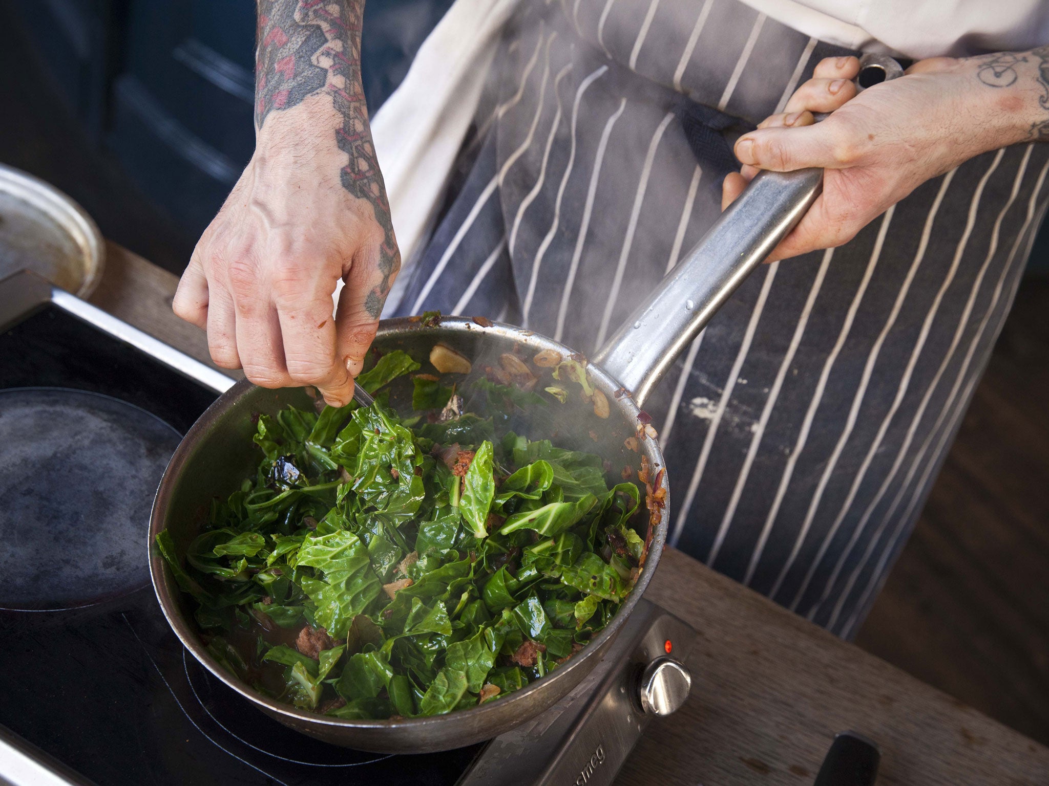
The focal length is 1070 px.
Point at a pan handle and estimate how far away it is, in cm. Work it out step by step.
Pixel: (715, 265)
Opposite edges: (618, 378), (895, 61)
Span in the image = √((895 − 618)² + (378 − 61)²) = 421 px
Physical span ≈ 21.1 cm
Depth = focal length × physical span ÷ span in the image = 1070 × 21.1 ÷ 421 = 53.6 cm
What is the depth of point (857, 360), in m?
0.698
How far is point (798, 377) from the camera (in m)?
0.701
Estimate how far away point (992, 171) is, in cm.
64.8
